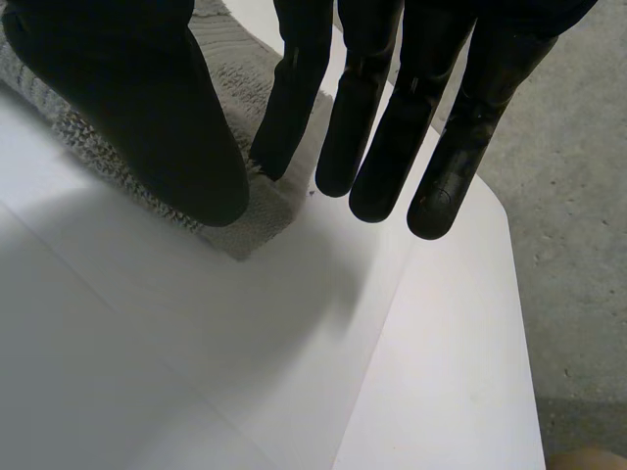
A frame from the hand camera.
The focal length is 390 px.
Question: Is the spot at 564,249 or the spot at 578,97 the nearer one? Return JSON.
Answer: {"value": "spot at 578,97"}

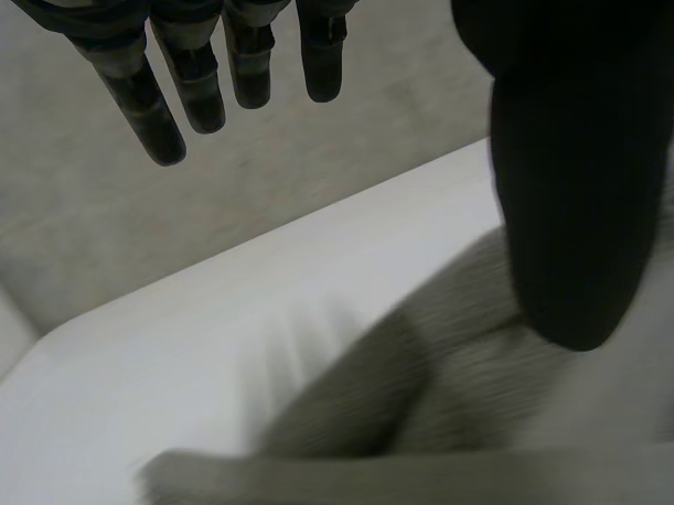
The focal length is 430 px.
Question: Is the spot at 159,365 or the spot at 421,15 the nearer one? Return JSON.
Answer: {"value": "spot at 159,365"}

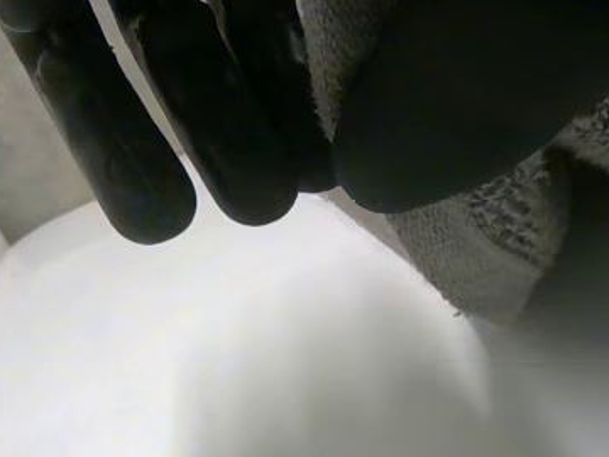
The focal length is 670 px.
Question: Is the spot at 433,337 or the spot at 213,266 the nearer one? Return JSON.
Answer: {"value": "spot at 433,337"}

